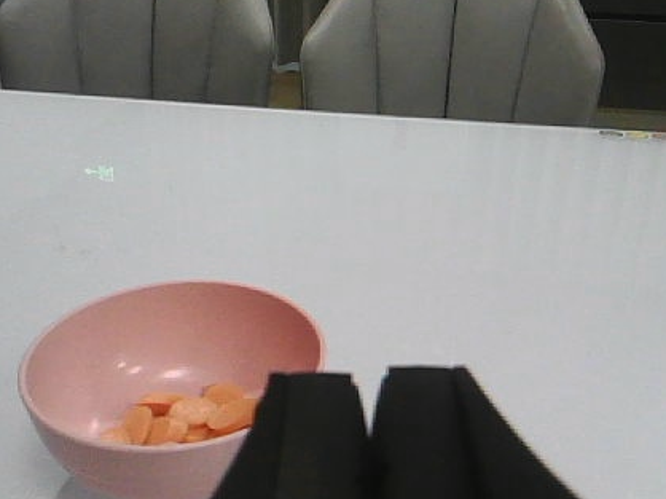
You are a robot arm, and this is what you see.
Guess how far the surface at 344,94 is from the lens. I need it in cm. It's about 125.6 centimetres away.
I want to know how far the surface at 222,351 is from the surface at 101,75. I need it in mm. Looks like 1080 millimetres.
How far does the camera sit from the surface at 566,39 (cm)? Somewhere near 118.4 centimetres.
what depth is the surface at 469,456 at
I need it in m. Roughly 0.094 metres from the viewpoint.
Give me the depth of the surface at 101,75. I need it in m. It's 1.383 metres away.
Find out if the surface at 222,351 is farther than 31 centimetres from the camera yes
